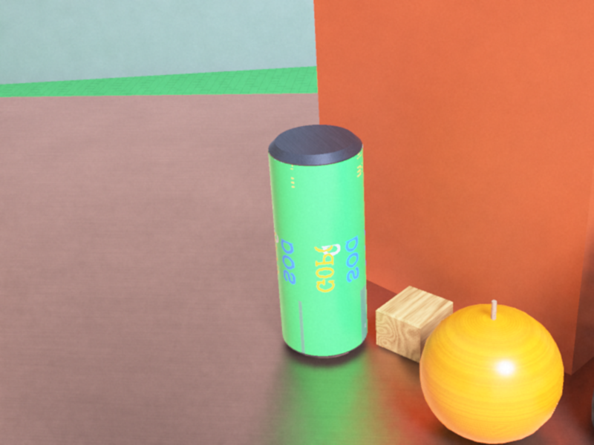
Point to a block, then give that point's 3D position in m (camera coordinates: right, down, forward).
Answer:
(410,321), at (0.066, 0.058, 0.515)

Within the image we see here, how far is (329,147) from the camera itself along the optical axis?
479 millimetres

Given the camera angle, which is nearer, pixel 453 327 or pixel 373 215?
pixel 453 327

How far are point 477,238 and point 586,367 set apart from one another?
97 millimetres

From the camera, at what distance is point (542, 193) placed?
474 millimetres

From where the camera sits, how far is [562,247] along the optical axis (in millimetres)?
477

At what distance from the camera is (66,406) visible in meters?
0.506

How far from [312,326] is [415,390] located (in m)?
0.070

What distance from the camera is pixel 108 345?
558 mm

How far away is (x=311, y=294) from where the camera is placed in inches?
20.01

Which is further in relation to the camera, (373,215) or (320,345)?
(373,215)

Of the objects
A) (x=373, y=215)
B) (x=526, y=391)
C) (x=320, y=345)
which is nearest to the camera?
(x=526, y=391)

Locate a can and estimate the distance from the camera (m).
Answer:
(320,238), 0.490 m

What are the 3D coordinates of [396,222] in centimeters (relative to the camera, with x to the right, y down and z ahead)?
(6.5, 0.0, 56.8)

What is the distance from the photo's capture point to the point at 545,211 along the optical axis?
47.7 cm

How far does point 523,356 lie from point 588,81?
13.8 cm

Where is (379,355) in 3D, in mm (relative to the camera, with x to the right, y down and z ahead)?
(50, 81, 532)

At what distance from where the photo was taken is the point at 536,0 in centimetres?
43.5

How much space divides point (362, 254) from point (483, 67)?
12.6 centimetres
